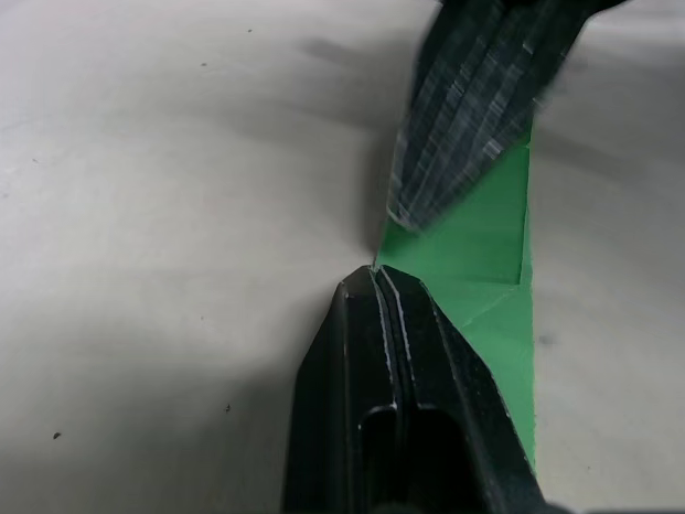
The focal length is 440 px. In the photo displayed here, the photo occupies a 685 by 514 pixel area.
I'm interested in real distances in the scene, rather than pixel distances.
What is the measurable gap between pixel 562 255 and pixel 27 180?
5.57 inches

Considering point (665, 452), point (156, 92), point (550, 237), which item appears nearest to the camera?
point (665, 452)

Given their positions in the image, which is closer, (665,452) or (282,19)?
(665,452)

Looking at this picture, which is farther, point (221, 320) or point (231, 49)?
point (231, 49)

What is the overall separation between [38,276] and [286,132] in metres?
0.074

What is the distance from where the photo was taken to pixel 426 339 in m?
0.069

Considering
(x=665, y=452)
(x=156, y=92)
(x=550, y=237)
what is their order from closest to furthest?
(x=665, y=452) → (x=550, y=237) → (x=156, y=92)

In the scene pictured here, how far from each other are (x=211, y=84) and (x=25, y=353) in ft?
0.321

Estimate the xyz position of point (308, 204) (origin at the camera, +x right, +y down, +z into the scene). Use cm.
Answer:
(-0.9, -1.4, 11.2)

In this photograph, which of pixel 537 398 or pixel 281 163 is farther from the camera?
pixel 281 163

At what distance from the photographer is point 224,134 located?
128 millimetres

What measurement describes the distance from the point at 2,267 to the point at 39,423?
0.041 m

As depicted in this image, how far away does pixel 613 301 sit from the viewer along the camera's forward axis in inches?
4.02

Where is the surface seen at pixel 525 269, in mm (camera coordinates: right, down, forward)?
(44, 3, 104)

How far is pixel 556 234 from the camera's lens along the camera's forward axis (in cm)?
11.2

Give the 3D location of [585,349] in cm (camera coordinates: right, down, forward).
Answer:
(5.3, 2.0, 9.5)

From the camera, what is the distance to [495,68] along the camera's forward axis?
93 millimetres

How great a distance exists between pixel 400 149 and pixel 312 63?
0.072m

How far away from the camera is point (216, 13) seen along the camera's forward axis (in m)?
0.172

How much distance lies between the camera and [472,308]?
3.81 inches

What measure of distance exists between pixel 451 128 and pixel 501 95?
12mm

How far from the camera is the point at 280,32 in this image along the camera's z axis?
165 millimetres

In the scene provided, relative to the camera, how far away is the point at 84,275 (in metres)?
0.098
